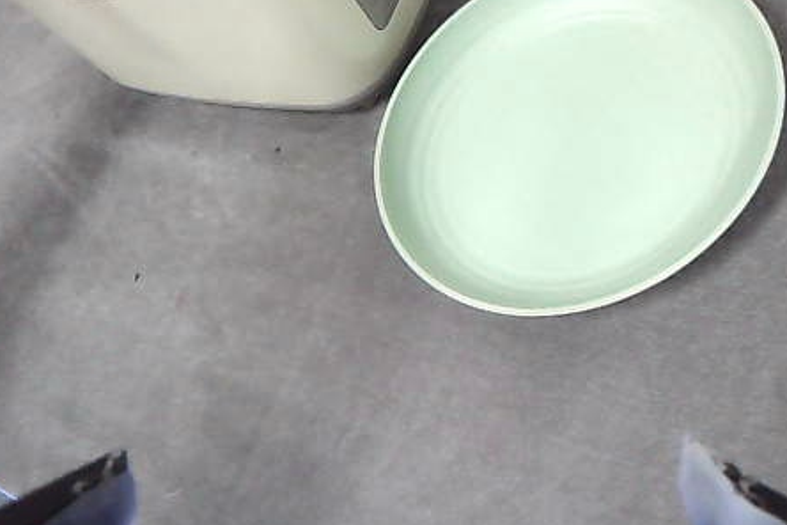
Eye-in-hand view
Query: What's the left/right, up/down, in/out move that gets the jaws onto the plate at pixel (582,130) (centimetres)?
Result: 8.1 centimetres right, 1.7 centimetres up, 27.8 centimetres forward
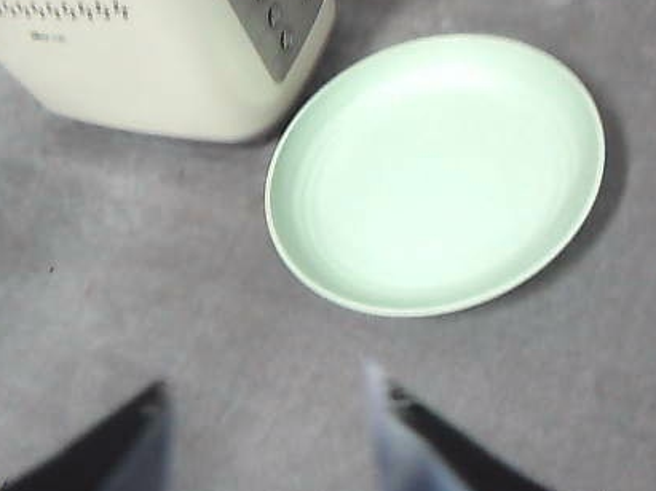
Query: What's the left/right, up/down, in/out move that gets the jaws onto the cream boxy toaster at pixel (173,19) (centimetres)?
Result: 5.7 centimetres left, 5.1 centimetres up, 31.1 centimetres forward
